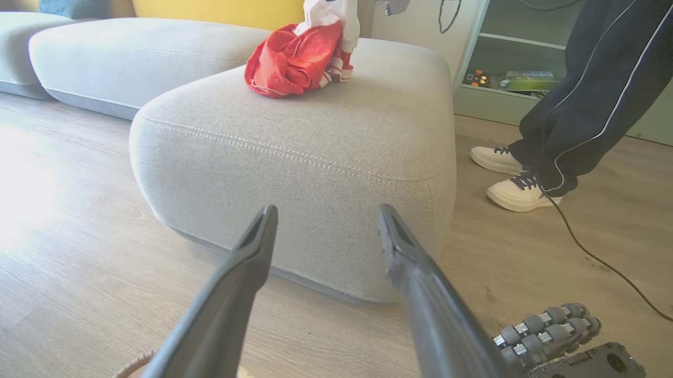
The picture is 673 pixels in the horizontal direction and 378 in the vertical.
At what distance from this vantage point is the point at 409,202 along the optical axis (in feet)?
1.081

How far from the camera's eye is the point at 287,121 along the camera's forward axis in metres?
0.389

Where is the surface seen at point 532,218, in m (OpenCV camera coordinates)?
(0.640, 0.123, 0.816)

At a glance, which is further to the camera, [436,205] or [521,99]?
[521,99]

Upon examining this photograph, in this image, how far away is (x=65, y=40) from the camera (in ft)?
2.786

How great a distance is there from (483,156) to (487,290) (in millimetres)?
615

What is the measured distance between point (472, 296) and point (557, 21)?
153.5cm

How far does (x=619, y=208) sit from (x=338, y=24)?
118.8 cm

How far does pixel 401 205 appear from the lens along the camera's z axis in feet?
1.082

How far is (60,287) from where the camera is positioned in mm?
490

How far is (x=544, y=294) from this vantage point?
0.597 metres

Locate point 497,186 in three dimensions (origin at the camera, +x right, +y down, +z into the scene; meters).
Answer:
(0.542, 0.020, 0.849)

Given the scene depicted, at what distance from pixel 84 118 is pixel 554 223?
1.805 meters

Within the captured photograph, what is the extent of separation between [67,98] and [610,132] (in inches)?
72.43

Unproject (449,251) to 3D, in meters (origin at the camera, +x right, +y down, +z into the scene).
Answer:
(0.307, 0.191, 0.687)

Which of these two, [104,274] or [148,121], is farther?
[104,274]

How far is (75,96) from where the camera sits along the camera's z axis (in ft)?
3.183

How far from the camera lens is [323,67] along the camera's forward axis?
422mm

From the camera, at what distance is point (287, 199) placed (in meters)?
0.369

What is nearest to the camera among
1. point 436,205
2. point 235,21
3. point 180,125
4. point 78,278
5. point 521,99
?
point 436,205

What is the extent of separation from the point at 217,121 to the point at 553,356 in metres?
0.601

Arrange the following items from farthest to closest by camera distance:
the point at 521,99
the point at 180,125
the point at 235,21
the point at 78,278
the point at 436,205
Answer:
the point at 521,99 → the point at 235,21 → the point at 78,278 → the point at 180,125 → the point at 436,205

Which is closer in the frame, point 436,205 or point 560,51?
point 436,205
